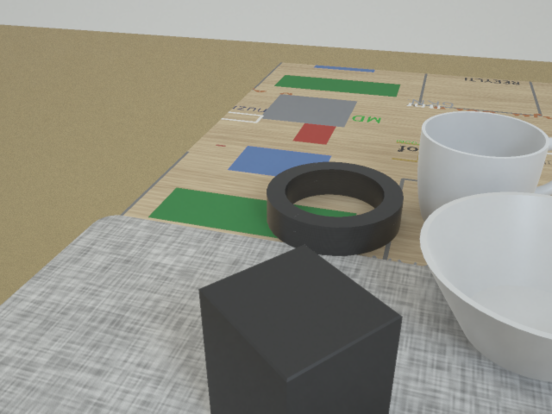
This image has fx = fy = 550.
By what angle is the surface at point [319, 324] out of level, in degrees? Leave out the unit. 0
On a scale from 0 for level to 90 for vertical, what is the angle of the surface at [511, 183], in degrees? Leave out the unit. 88
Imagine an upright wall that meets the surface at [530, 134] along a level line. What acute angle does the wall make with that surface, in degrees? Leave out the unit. 0
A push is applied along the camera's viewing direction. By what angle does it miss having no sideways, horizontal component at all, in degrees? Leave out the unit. 60
